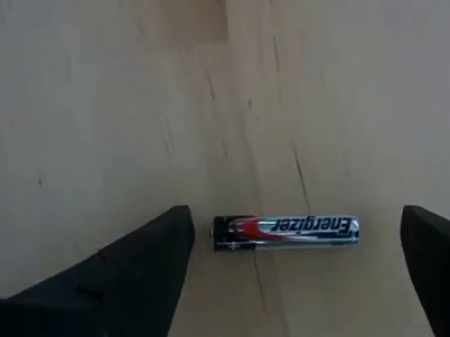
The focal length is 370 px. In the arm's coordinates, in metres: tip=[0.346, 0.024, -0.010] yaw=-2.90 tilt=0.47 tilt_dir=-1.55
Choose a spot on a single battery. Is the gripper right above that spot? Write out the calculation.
Single battery: pixel (286, 228)
Where the gripper would land: (288, 221)
Offset right in the picture ≈ -0.001 m
Offset up in the picture ≈ -0.002 m
Picture right, in the arm's axes = (cos(yaw), sin(yaw)) = (cos(-2.90), sin(-2.90)) = (-0.971, -0.239)
Picture up, in the arm's axes = (-sin(yaw), cos(yaw)) = (0.239, -0.971)
Move = offset right × picture right + offset up × picture up = -0.001 × (-0.971, -0.239) + (-0.002) × (0.239, -0.971) = (0.000, 0.002) m
Goal = tip + move = (0.346, 0.024) + (0.000, 0.002) = (0.346, 0.026) m
Length of the move = √(0.000² + 0.002²) = 0.002 m
Lined up (within 0.02 m)? 0.002 < 0.02, so yes
